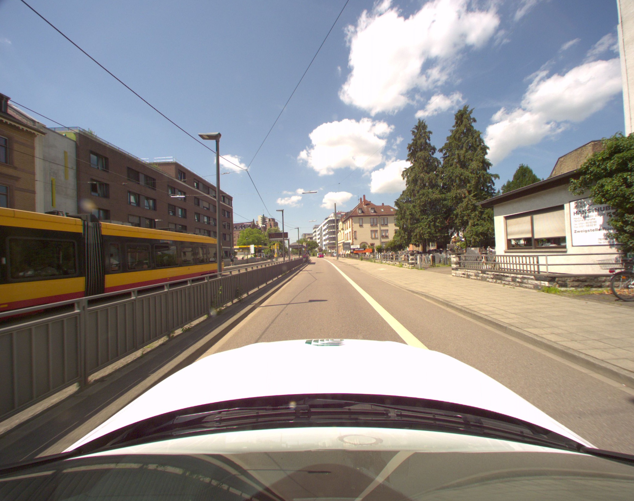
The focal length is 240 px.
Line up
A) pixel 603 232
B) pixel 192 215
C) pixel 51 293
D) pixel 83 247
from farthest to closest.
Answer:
pixel 192 215, pixel 83 247, pixel 51 293, pixel 603 232

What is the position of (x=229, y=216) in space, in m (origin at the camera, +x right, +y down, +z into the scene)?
(-23.86, -8.36, 61.28)

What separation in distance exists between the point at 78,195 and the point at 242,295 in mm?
27618

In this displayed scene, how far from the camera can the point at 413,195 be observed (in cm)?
2648

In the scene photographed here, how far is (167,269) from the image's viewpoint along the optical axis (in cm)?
1336

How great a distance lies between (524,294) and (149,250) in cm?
1553

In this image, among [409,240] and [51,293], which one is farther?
[409,240]

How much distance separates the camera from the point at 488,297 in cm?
673

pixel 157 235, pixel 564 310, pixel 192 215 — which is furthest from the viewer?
pixel 192 215

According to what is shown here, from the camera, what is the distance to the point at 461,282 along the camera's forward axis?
9.50 meters

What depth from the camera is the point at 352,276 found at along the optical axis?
14790 mm

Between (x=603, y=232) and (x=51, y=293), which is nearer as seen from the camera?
(x=603, y=232)

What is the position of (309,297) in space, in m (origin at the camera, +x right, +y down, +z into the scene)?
(-0.41, 1.62, 8.02)

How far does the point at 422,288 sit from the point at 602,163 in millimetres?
5900

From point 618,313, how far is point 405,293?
472 cm

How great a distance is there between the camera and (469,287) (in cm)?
835

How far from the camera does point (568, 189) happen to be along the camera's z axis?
761cm

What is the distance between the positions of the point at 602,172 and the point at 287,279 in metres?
12.3

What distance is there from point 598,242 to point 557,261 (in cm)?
147

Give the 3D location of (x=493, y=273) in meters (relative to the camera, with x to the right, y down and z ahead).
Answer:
(6.43, 0.88, 8.88)

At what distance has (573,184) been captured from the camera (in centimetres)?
765

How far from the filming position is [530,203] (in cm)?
944
